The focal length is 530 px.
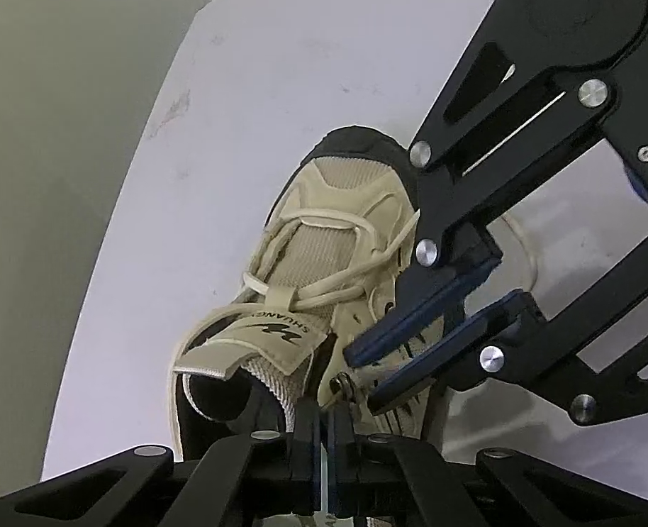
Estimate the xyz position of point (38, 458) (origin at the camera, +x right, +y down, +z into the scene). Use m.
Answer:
(-0.502, 0.336, 0.796)

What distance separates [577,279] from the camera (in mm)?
276

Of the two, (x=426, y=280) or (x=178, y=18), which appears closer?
(x=426, y=280)

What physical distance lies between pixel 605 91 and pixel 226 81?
34.1cm

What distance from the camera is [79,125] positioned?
69.7 cm

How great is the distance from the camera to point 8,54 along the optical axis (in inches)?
22.50

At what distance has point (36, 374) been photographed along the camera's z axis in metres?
0.805

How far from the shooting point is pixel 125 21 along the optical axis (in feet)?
1.727

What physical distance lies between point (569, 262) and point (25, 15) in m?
0.619

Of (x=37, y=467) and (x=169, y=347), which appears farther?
(x=37, y=467)

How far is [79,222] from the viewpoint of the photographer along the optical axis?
0.900 meters

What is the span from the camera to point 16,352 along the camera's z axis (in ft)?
2.491

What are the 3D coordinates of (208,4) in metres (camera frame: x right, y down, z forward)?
(-0.113, -0.254, 0.473)

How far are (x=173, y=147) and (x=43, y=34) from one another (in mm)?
333

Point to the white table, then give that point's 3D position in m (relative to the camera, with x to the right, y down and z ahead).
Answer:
(271, 69), at (-0.041, -0.153, 0.402)

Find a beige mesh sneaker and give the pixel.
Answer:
(314, 225)

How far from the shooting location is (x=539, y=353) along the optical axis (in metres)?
0.135

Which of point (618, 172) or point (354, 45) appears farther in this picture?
point (354, 45)

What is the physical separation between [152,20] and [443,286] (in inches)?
20.09
